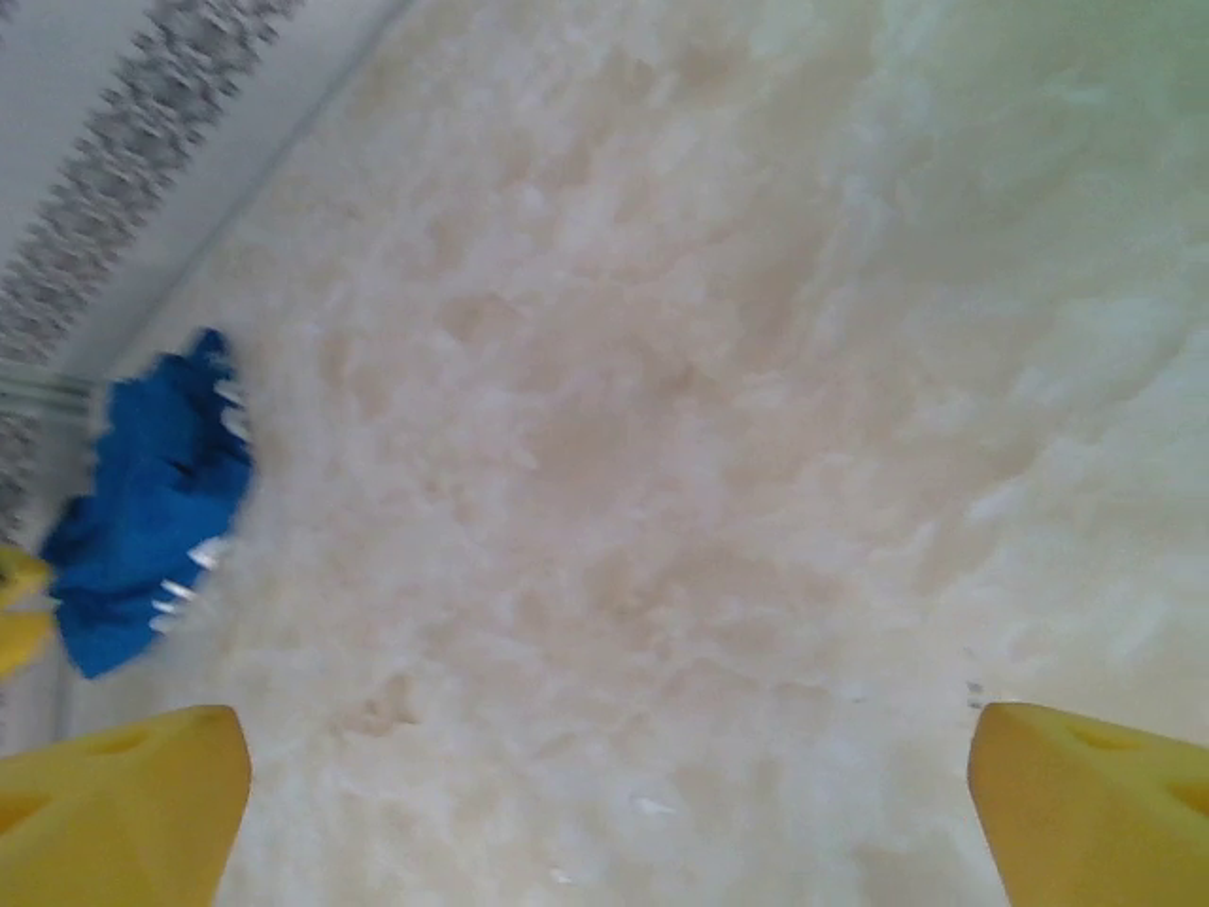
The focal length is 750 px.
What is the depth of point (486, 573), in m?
0.33
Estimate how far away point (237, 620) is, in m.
0.49
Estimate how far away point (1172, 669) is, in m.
0.17
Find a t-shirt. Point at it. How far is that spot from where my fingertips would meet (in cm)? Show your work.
Where the fingertips would meet: pixel (609, 742), depth ≈ 9.3 cm
T-shirt: pixel (153, 499), depth ≈ 49.8 cm
Forward = object depth − fingertip depth = 49.8 − 9.3 = 40.5 cm
Right of the fingertips ≈ -30.5 cm
Down from the fingertips ≈ -0.9 cm
Distance = √(forward² + right² + down²) = √(40.5² + (-30.5)² + (-0.9)²) = 50.7 cm
